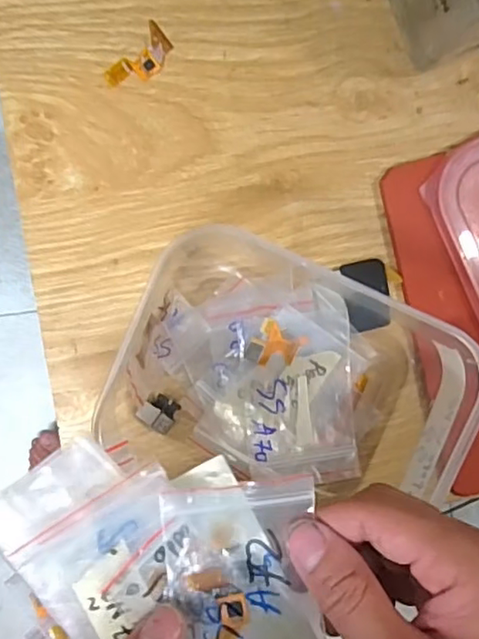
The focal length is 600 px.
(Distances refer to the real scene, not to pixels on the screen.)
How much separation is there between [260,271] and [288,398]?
0.240 ft

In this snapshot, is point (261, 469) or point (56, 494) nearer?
point (56, 494)

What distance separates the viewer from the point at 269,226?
33.8cm

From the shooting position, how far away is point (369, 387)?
13.75 inches

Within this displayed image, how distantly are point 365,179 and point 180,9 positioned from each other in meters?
0.133

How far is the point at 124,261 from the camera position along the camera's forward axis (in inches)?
12.97

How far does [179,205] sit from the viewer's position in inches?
13.01

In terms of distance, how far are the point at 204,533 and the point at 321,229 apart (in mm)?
184

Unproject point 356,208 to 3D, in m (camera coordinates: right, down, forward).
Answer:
(0.067, -0.063, 0.344)

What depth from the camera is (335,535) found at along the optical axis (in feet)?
0.748

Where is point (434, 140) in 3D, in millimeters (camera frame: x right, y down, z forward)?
(111, -102, 345)

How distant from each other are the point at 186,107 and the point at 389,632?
0.265m

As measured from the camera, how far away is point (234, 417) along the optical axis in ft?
1.083

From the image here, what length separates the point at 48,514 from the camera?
0.217 meters

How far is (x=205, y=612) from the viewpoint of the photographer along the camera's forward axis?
0.773 ft

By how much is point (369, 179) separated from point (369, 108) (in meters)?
0.038

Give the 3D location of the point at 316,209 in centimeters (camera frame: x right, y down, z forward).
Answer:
(4.4, -6.2, 34.1)

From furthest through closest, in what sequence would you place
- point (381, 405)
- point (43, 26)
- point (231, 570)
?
point (381, 405), point (43, 26), point (231, 570)

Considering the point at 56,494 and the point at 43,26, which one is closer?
the point at 56,494

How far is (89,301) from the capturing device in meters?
0.330

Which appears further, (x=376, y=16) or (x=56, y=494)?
(x=376, y=16)

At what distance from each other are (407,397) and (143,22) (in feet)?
0.831

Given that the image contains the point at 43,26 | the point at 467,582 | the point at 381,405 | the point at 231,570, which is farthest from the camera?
the point at 381,405
